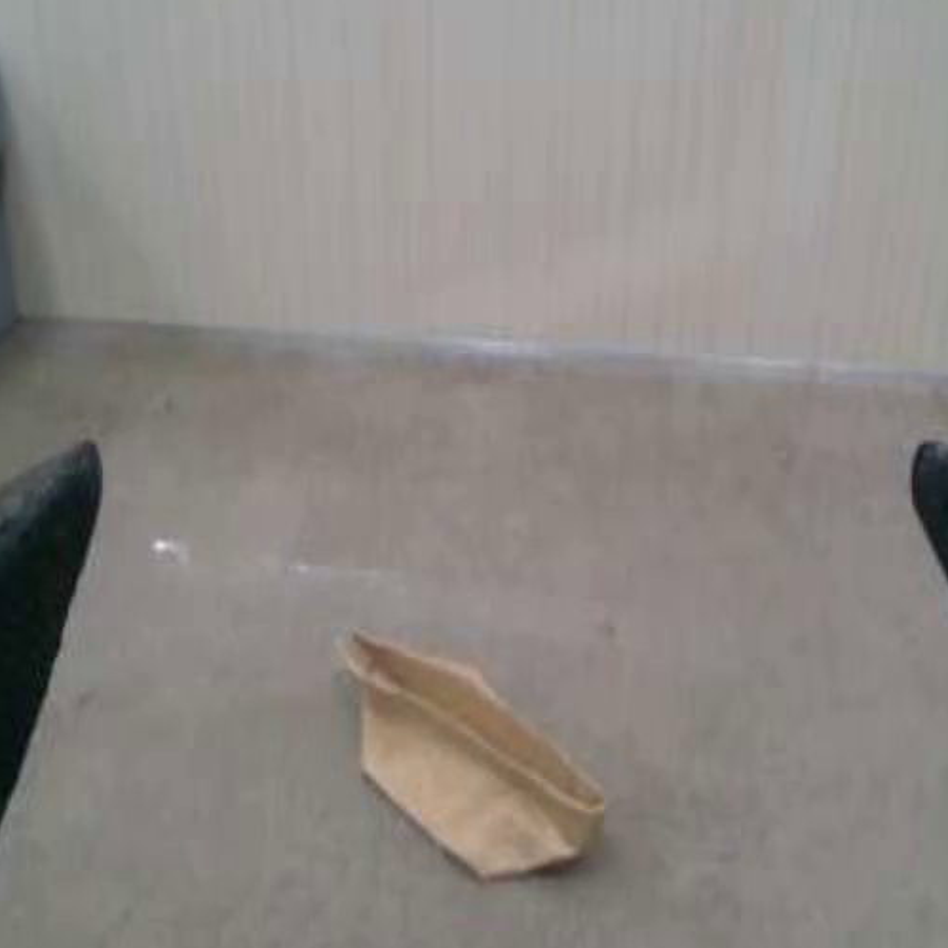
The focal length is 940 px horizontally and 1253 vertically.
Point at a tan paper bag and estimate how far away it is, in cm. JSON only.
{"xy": [508, 804], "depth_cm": 56.4}
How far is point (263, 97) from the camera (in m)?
1.105
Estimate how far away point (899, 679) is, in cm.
67.9
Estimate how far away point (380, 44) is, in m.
1.055
